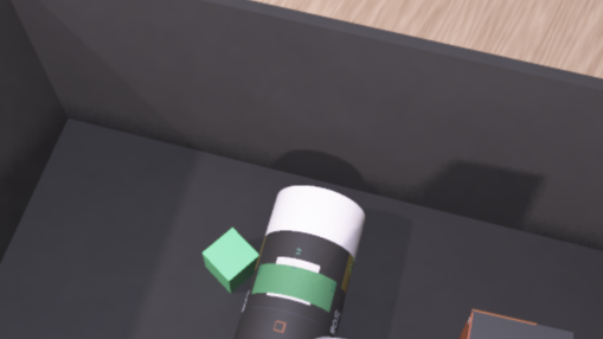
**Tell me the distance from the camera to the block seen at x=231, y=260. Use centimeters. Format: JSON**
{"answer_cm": 59.4}

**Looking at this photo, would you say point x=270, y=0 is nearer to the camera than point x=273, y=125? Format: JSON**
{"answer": false}

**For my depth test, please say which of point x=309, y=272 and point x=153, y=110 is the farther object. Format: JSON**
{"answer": "point x=153, y=110"}

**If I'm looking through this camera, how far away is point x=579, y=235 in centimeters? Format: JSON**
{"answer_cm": 63.1}

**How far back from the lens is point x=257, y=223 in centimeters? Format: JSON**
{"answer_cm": 64.6}

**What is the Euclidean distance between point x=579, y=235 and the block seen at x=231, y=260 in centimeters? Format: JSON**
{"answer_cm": 30.0}

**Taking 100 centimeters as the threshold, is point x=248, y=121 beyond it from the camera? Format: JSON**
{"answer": false}

